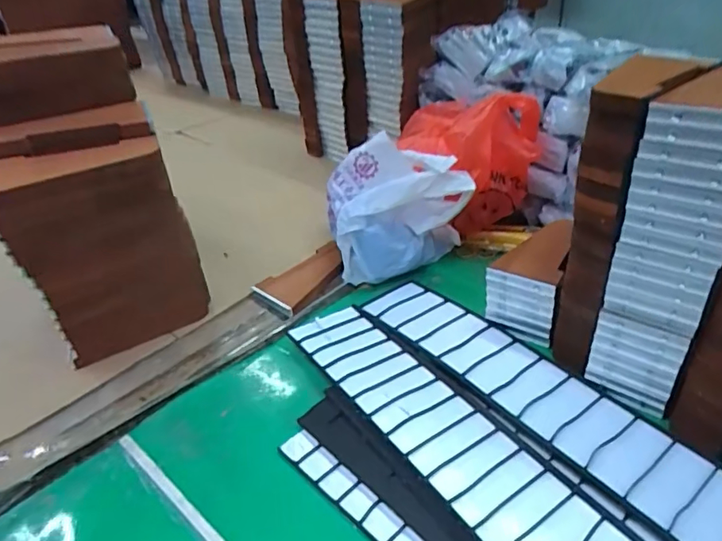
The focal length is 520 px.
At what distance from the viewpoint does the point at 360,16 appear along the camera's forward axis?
82.9 cm

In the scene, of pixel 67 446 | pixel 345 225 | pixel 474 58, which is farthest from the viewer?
pixel 474 58

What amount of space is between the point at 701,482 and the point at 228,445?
428 millimetres

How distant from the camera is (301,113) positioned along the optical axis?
1.32m

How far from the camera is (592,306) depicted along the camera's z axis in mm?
507

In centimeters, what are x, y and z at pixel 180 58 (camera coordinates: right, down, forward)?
(-50.7, -60.2, 151.5)

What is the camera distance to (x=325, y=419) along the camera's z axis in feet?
1.71

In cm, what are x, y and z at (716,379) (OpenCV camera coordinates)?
(31.7, 9.7, 43.7)

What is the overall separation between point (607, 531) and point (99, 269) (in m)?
0.52

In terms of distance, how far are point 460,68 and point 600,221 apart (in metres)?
0.53

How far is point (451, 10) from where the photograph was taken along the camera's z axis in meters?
0.89

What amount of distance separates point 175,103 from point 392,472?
1328 millimetres

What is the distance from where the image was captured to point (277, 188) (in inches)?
36.31

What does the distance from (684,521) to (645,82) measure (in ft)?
1.18

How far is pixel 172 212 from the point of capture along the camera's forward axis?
568 mm

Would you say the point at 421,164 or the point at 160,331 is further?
the point at 421,164

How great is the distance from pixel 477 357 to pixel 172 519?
0.33 meters

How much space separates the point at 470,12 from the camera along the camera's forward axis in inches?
36.02

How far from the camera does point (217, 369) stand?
1.976ft

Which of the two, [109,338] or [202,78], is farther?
[202,78]

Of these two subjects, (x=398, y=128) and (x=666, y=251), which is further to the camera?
(x=398, y=128)

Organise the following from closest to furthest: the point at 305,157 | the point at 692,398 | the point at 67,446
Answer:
the point at 692,398 < the point at 67,446 < the point at 305,157

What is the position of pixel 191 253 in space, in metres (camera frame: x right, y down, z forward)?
(-0.189, -0.019, 0.602)
